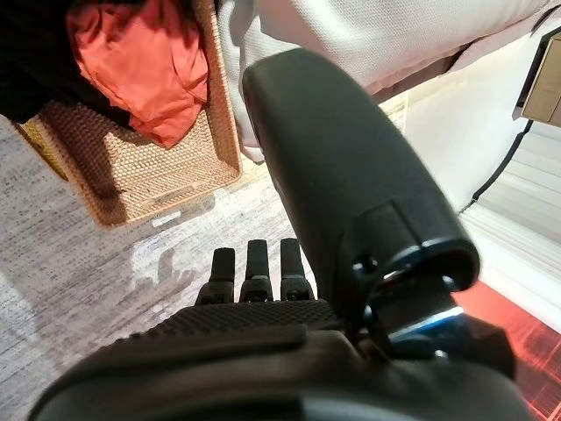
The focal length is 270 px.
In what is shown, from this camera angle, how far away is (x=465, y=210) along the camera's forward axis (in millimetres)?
2307

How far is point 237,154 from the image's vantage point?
0.52 meters

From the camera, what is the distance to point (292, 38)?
0.36 m

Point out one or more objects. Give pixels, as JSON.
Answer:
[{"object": "woven basket", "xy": [167, 167]}]

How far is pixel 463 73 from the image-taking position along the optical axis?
1.33 metres

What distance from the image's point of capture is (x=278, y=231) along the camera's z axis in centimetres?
110.3
